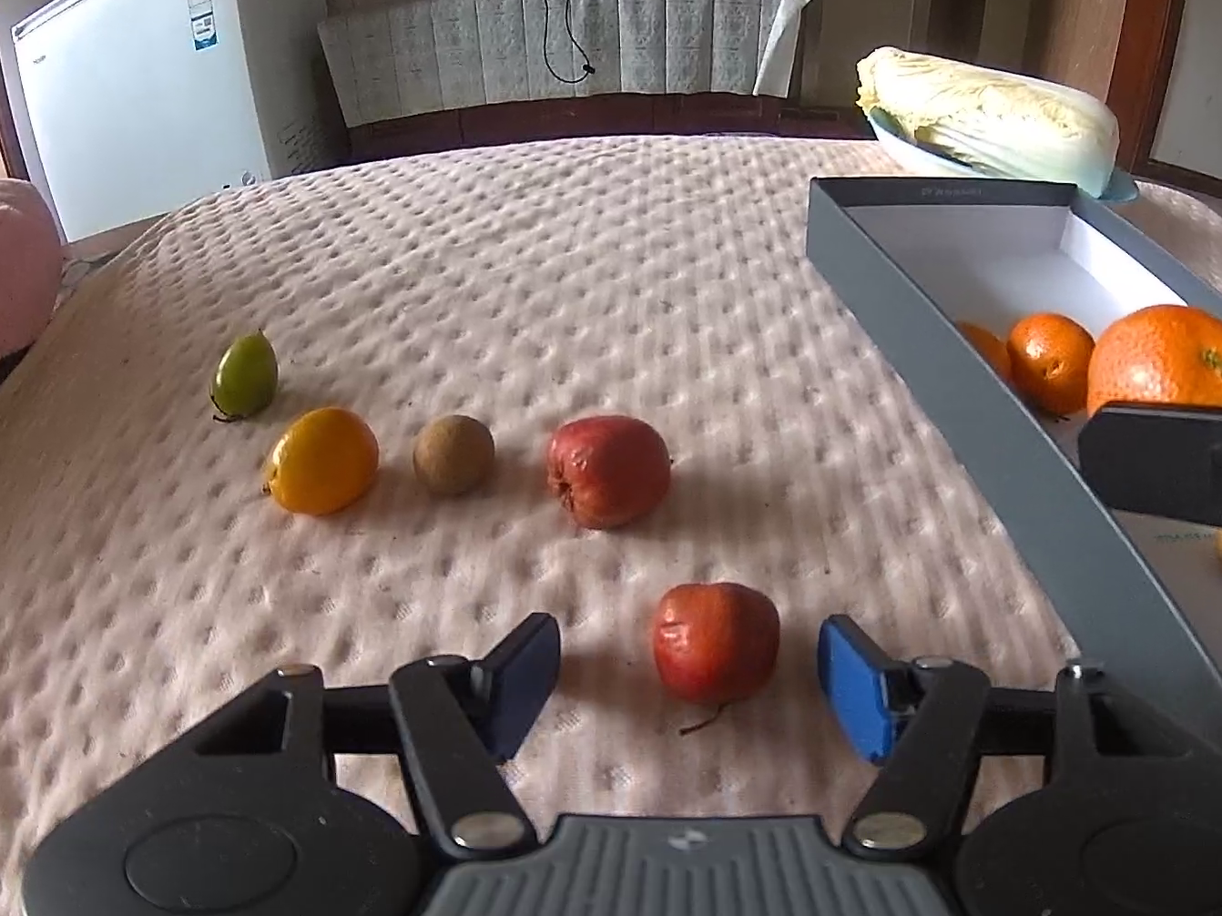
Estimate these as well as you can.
Reading the image from its left edge, does the red fruit at pixel <608, 468> come later than the green fruit at pixel <244, 385>?
Yes.

To narrow the gap between the red fruit at pixel <608, 468> and the orange at pixel <325, 460> by nudging only the orange at pixel <325, 460>, which side of the orange at pixel <325, 460> do you touch, left or right, in the camera's view?
Left.

If the frame stays fixed, which way must the picture move to put the orange at pixel <325, 460> in the centre, right or left?
Right.

Relative to the green fruit at pixel <244, 385>, is steering to the left a move away from or toward it?
Toward.

